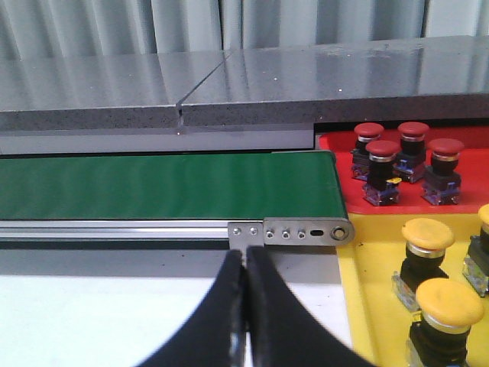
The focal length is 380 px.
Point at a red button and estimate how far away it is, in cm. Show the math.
Location: (367, 129)
Edges: (354, 129), (383, 129)
Size in the image = 383 - 354 = 29 px
Real size ≈ 3.8 cm
Distance = focal length · real size / size in the image = 380 · 3.8 / 29 = 49.8 cm
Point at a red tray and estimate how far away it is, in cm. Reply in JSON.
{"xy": [340, 141], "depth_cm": 62.1}
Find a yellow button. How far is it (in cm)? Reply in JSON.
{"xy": [426, 233], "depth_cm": 29.5}
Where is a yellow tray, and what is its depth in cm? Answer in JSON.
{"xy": [379, 319], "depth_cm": 31.9}
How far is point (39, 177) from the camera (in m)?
0.46
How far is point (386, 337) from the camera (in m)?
0.30
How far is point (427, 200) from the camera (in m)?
0.47
